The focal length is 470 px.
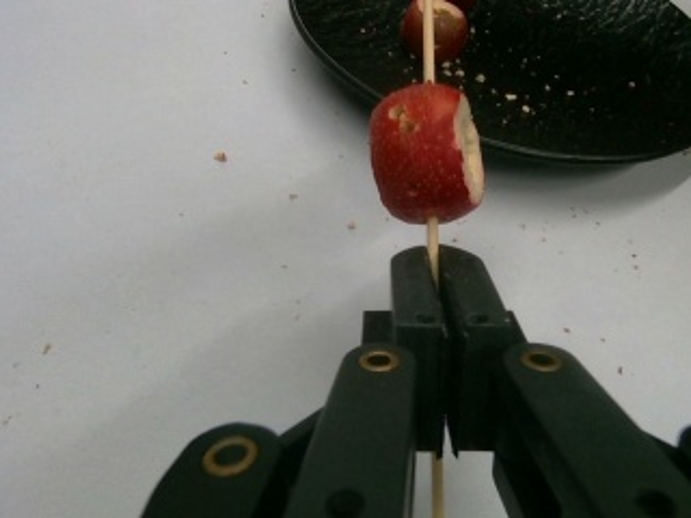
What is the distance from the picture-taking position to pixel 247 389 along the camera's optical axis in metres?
0.127

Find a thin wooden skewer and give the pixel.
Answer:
[428,42]

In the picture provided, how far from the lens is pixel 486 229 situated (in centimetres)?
16.5

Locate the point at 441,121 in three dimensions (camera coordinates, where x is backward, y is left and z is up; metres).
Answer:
(-0.089, -0.019, 0.026)

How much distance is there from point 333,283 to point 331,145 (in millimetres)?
64

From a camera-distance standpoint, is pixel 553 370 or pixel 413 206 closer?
pixel 553 370

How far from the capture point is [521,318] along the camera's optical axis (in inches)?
5.70

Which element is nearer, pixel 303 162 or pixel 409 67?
pixel 303 162

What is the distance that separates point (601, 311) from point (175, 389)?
5.16 inches

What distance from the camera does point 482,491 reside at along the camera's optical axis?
0.114m

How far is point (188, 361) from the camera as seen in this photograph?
13.1cm

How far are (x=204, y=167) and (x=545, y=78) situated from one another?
0.157m

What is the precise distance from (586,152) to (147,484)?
0.167 meters

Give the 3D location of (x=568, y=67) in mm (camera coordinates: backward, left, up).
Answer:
(-218, -109, 93)

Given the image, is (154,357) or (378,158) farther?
(154,357)

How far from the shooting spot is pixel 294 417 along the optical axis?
0.404 feet

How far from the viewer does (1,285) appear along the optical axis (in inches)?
5.54

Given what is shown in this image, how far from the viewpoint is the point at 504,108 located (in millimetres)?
189
